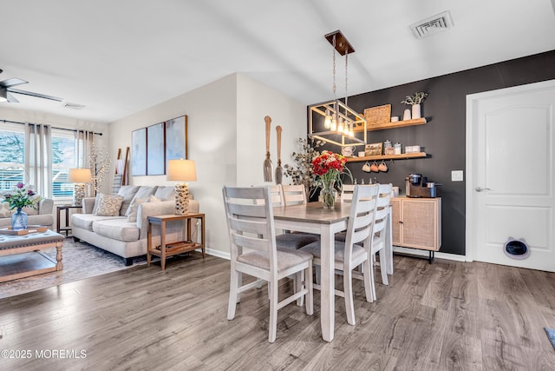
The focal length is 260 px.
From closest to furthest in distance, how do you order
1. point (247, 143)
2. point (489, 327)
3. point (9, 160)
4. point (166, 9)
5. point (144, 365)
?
point (144, 365)
point (489, 327)
point (166, 9)
point (247, 143)
point (9, 160)

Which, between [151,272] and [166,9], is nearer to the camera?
[166,9]

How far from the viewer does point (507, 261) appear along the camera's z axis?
3.25 meters

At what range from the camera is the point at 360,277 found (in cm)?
229

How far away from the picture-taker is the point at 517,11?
2.27m

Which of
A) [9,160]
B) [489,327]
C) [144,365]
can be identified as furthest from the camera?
[9,160]

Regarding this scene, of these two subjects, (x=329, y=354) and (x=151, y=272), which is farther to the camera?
(x=151, y=272)

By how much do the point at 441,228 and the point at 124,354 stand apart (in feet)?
12.4

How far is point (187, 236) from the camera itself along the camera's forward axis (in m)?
3.79

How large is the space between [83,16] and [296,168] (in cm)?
334

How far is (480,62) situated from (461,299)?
2823mm

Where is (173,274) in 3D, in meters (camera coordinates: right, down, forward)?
(-1.17, 0.99, 2.95)

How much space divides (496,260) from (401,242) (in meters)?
1.15

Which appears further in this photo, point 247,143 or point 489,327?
point 247,143

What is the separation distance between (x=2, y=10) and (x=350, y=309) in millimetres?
3737

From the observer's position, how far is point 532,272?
2994mm

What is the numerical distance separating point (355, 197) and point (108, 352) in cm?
179

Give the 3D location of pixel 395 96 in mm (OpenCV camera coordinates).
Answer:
(1771, -1333, 3982)

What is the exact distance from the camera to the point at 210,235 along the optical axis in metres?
3.87

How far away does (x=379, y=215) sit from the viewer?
2.33m

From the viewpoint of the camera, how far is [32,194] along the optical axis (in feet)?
10.8

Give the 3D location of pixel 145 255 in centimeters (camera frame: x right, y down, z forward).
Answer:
(-176, 92, 352)

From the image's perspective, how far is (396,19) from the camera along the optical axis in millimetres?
2363
